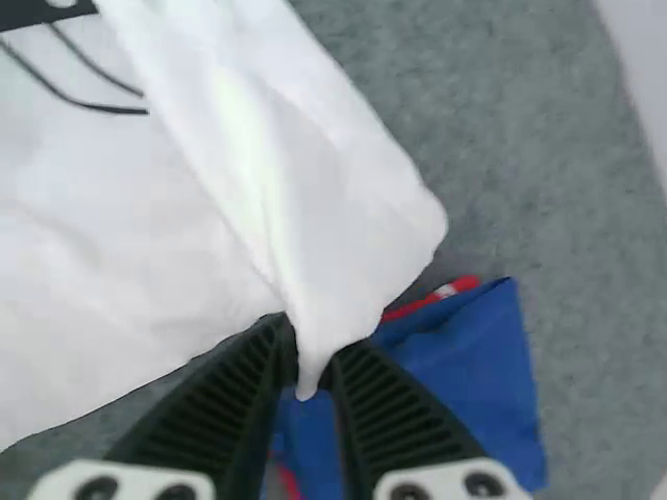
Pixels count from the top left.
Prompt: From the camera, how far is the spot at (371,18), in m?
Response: 0.27 m.

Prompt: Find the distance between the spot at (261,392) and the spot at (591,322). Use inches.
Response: 15 in.

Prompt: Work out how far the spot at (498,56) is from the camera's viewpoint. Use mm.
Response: 310 mm.

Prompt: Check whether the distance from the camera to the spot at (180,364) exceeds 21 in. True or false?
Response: False.

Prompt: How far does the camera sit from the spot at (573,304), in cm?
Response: 38 cm.

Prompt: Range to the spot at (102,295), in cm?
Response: 23 cm.

